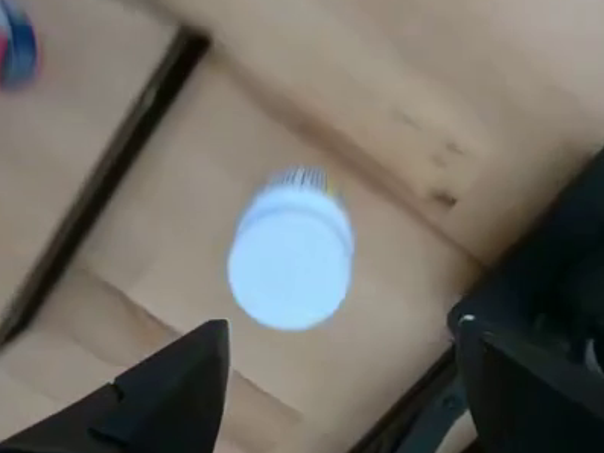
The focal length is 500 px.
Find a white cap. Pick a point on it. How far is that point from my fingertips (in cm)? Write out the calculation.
Where the fingertips would meet: pixel (351, 338), depth ≈ 10.9 cm
White cap: pixel (291, 257), depth ≈ 17.3 cm
Ahead = object depth - fingertip depth = 17.3 - 10.9 = 6.4 cm
Right of the fingertips ≈ -1.5 cm
Down from the fingertips ≈ -1.7 cm
Straight-line distance = √(ahead² + right² + down²) = √(6.4² + (-1.5)² + (-1.7)²) = 6.8 cm
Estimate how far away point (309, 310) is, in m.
0.179
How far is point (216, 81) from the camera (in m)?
0.247
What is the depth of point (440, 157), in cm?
25.3
